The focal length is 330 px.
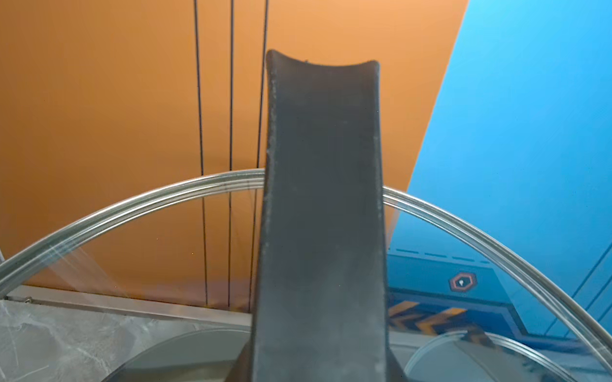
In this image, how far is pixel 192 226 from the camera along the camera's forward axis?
49.0 cm

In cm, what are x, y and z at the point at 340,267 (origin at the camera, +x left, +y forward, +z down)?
(-0.8, 7.7, 1.7)

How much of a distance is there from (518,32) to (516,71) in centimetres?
4.0

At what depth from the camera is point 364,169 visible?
0.281 ft

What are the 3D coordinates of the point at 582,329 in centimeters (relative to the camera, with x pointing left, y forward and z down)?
(-12.4, 14.4, 5.8)

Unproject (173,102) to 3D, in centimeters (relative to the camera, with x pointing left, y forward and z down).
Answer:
(15.7, 38.9, -10.0)

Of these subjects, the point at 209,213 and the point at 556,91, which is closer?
the point at 556,91

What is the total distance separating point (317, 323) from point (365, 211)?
2.7cm

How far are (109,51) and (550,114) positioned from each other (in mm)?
511

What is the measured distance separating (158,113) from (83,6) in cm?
12.1

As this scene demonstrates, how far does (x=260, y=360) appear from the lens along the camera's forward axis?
0.07 m

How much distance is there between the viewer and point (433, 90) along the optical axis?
1.193 ft

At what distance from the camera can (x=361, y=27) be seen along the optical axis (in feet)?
1.09

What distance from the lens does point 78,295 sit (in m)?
0.56

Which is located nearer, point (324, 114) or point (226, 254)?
point (324, 114)

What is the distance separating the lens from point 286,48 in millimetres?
348

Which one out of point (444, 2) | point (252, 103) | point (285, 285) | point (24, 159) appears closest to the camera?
point (285, 285)

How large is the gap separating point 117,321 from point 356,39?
1.692 ft

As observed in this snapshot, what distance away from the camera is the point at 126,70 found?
14.61 inches

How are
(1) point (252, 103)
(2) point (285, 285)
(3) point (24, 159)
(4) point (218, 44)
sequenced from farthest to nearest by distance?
(3) point (24, 159) > (1) point (252, 103) > (4) point (218, 44) > (2) point (285, 285)

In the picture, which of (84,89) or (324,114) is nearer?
(324,114)

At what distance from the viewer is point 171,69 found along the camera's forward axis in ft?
1.21
